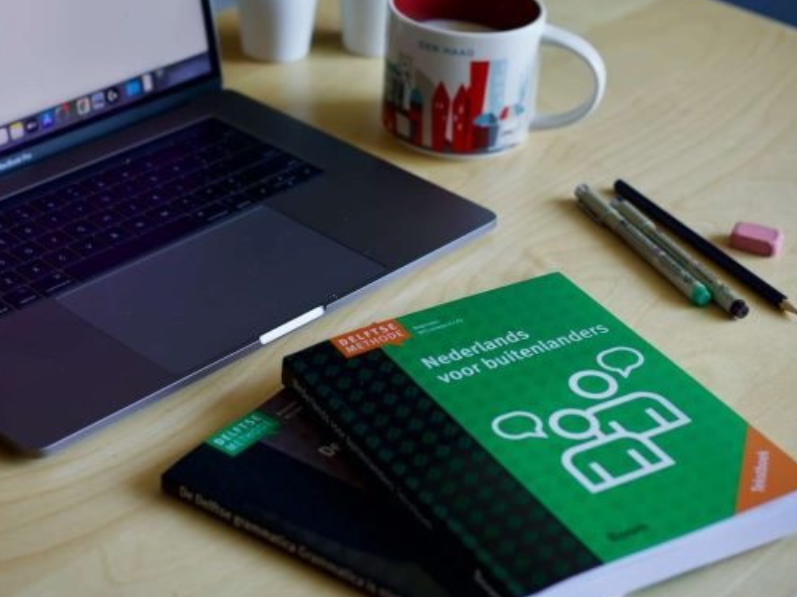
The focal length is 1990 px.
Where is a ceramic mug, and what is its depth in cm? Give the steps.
Position in the image: (472, 66)
Edge pixels: (386, 56), (604, 79)
Size in the image = √((604 − 386)² + (79 − 56)²) = 219 px
Actual size ≈ 12.6 cm
Depth = focal length × actual size / size in the image = 1990 × 12.6 / 219 = 114.5 cm
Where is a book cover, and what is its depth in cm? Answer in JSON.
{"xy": [552, 447], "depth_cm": 90.3}
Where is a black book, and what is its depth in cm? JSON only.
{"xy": [341, 524], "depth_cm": 88.3}
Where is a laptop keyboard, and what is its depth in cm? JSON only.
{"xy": [82, 224], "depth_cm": 106.2}
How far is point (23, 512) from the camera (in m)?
0.901
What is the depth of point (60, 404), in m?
0.940
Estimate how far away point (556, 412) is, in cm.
92.3
